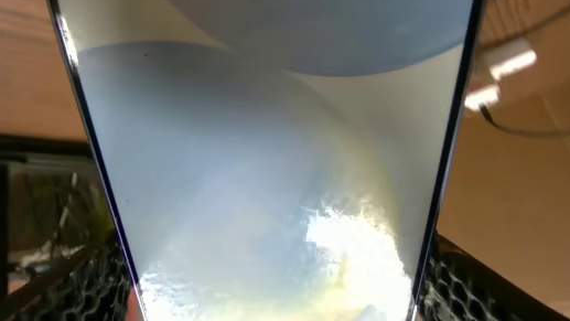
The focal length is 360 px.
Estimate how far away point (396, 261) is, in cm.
8.6
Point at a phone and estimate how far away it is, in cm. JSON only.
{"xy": [267, 54], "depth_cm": 6.5}
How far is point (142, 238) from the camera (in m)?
0.085
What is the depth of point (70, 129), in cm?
39.3
